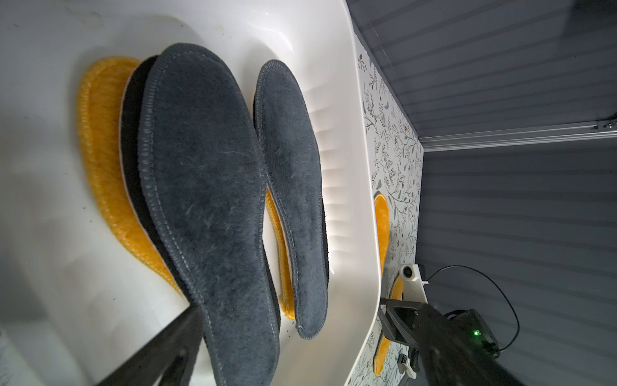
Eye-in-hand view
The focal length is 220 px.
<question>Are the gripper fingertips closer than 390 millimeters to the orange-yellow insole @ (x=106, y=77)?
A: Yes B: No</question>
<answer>A</answer>
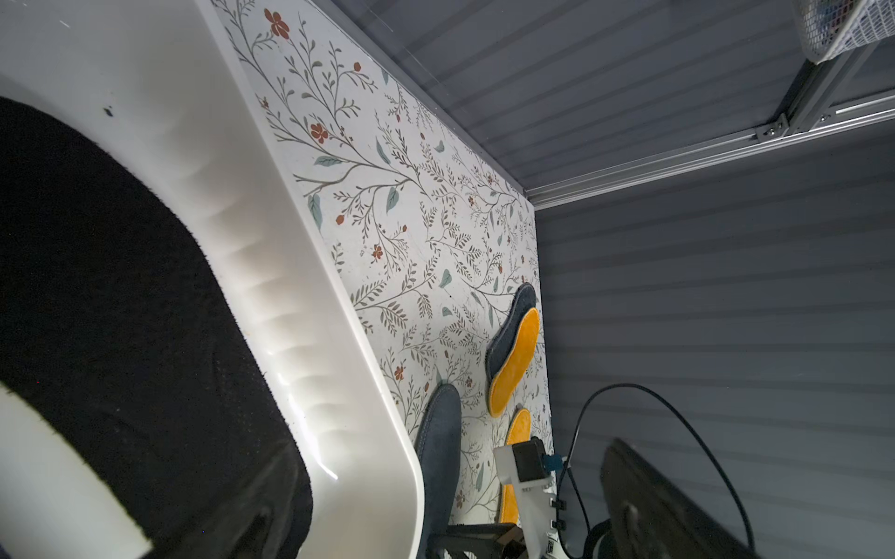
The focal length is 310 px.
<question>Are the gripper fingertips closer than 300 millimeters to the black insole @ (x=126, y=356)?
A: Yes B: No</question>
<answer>A</answer>
